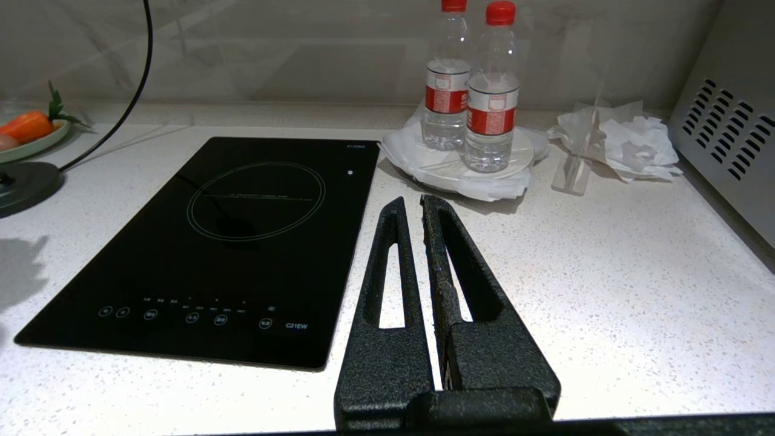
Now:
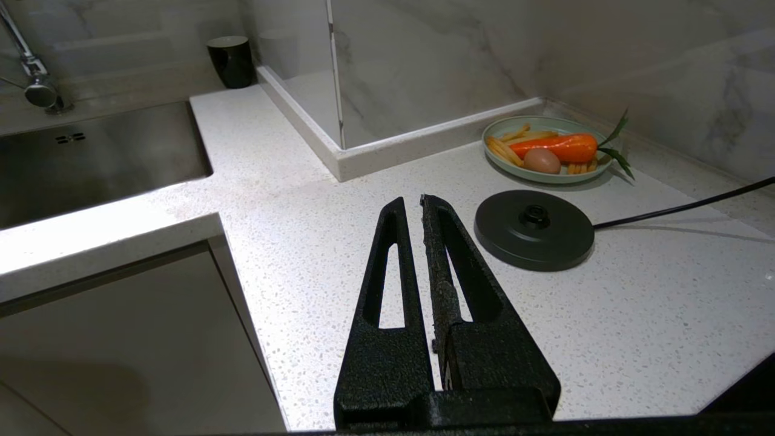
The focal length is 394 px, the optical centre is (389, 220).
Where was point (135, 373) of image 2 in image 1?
out of view
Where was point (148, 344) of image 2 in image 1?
out of view
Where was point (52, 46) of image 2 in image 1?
out of view
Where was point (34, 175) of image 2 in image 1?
out of view
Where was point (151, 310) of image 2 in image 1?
out of view
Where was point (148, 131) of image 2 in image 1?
out of view
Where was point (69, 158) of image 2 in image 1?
out of view
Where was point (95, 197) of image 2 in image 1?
out of view
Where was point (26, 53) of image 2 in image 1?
out of view
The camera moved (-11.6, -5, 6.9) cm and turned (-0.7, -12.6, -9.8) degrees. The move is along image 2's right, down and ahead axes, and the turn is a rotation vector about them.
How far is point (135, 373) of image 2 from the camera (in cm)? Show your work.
In image 1: out of view, so can't triangulate
Depth ≈ 59.8 cm
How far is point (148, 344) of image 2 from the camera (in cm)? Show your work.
In image 1: out of view, so can't triangulate
Depth ≈ 58.3 cm
